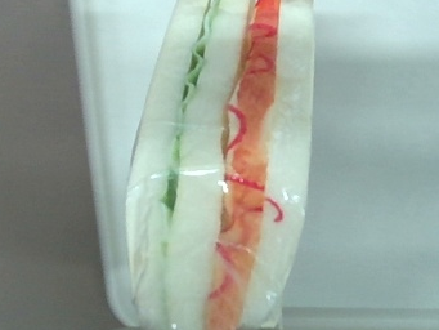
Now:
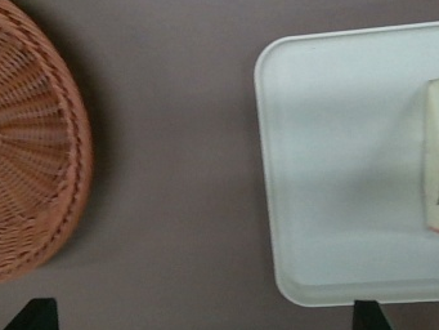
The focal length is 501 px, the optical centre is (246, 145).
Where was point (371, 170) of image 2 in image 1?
hidden
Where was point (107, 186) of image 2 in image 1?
out of view
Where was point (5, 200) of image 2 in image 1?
out of view
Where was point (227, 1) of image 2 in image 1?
out of view
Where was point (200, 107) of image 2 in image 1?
out of view
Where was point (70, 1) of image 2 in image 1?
out of view
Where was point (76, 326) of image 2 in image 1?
out of view
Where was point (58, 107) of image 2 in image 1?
out of view
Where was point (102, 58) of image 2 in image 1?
out of view
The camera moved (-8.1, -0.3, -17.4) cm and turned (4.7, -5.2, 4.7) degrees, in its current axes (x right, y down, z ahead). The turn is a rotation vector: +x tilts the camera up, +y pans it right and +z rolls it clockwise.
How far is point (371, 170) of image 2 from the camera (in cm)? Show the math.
In image 1: hidden, so can't triangulate
Estimated depth ≈ 46.4 cm
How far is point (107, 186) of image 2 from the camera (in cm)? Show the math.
In image 1: out of view, so can't triangulate
Estimated depth ≈ 49.6 cm
